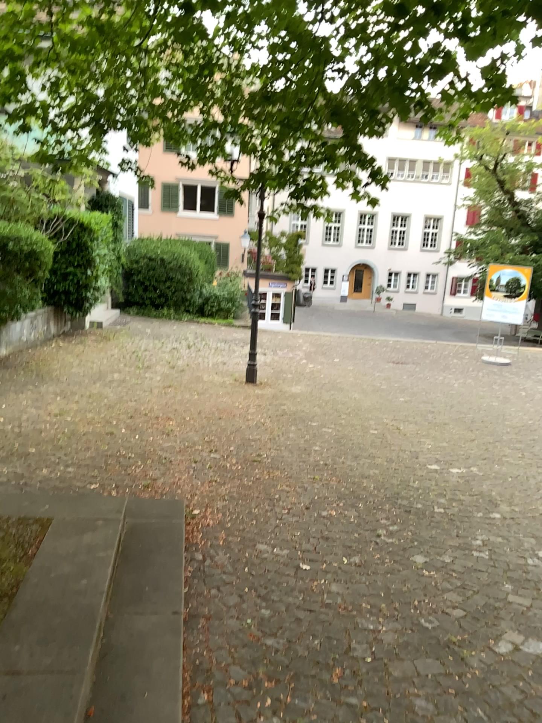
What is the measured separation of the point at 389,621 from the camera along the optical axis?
9.43 ft

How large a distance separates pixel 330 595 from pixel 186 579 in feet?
2.48

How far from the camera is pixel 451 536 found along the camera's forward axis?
3928 mm

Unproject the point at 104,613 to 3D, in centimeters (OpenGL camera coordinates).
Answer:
(-68, -103, -244)

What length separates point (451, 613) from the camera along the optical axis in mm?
2988

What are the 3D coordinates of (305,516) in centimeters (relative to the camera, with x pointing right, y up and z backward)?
(22, -107, -411)

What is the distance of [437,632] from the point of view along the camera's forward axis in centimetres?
281

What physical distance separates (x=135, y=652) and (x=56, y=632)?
33cm

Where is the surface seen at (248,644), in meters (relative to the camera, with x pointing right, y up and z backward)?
(-0.10, -1.24, -2.63)

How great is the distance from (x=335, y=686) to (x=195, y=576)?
1053 mm

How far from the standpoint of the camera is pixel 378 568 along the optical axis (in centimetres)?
342

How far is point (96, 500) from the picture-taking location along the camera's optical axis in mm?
3400

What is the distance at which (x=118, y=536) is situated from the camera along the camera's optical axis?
304 centimetres

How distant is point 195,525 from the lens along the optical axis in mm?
3811

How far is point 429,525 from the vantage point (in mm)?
4090
